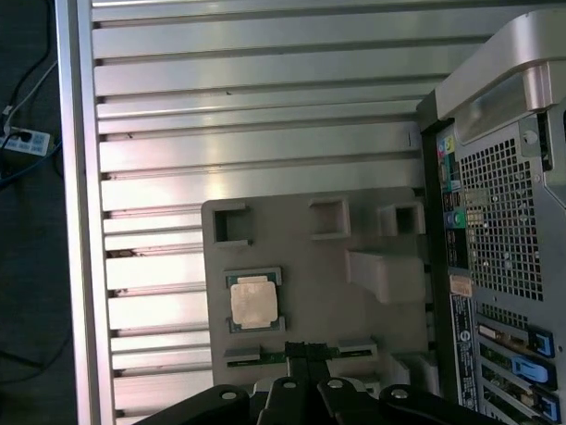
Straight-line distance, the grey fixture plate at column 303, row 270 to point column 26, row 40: 133.3 cm.
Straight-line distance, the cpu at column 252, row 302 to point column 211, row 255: 6.3 cm.
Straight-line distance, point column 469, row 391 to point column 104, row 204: 40.5 cm.
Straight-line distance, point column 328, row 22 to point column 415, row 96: 12.0 cm.
